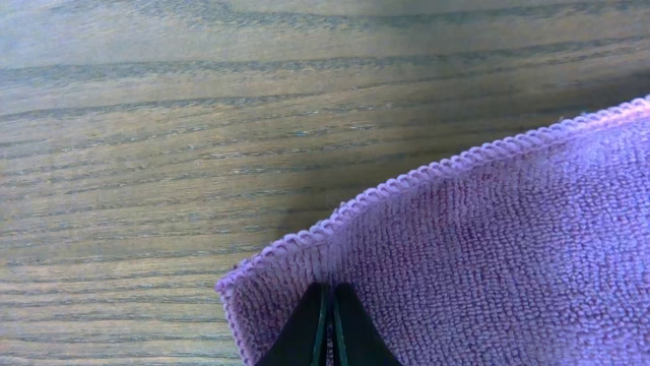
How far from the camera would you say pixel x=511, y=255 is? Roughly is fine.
9 cm
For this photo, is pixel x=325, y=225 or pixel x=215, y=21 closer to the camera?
pixel x=325, y=225
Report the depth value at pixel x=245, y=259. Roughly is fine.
11 cm
